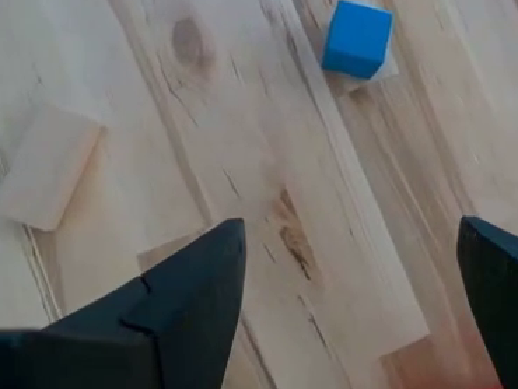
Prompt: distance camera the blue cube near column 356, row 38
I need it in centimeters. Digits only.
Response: 24.0

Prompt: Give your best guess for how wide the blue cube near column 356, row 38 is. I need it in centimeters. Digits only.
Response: 3.1

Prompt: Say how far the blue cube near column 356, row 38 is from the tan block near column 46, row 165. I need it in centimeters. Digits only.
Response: 17.2

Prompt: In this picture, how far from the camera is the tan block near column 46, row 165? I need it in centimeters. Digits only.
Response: 23.0

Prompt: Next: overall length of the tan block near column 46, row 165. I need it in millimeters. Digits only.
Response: 61

